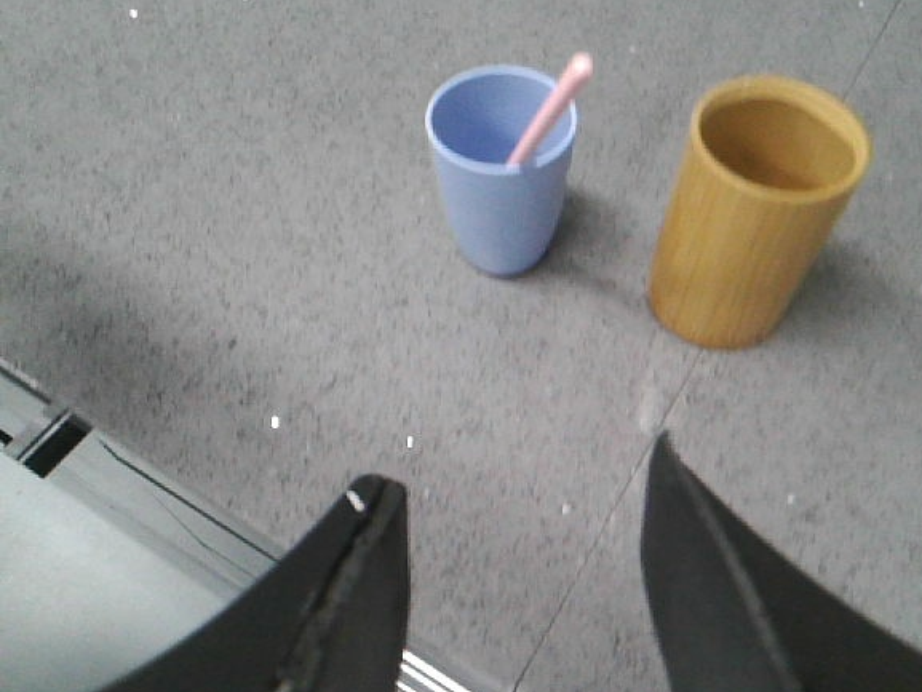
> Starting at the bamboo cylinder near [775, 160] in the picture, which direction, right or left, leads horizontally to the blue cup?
left
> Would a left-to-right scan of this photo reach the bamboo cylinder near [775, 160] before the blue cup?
no
